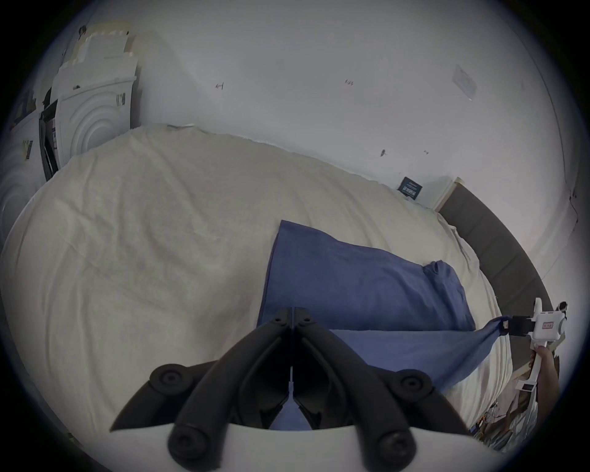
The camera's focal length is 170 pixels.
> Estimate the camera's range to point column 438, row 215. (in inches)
The estimated depth of point column 438, row 215 from the camera is 32.9 in.
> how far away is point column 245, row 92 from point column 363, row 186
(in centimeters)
In the real scene, point column 363, row 186 and point column 245, row 92 are separated by 77.0 cm, point to point.
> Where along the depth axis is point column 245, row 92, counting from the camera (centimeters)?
From where the picture was taken, point column 245, row 92 is about 67.2 cm away.
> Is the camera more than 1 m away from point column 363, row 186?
No
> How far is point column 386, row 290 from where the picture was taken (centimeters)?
The depth of point column 386, row 290 is 29.3 cm.
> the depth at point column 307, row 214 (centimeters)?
The z-distance from the camera to point column 307, row 214 is 40.3 cm.
